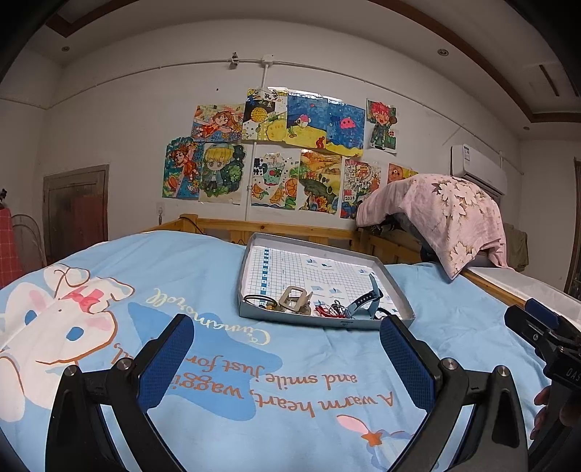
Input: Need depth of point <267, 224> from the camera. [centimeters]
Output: Close to 128.2 centimeters.
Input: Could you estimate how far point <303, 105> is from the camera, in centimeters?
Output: Around 114.8 centimeters.
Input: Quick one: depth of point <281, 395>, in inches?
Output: Close to 8.4 inches.
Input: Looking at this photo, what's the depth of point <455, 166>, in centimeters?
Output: Looks like 127.9 centimeters.
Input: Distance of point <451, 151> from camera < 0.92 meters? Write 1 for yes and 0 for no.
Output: 0
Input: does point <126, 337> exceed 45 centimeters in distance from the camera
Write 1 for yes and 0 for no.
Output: 0
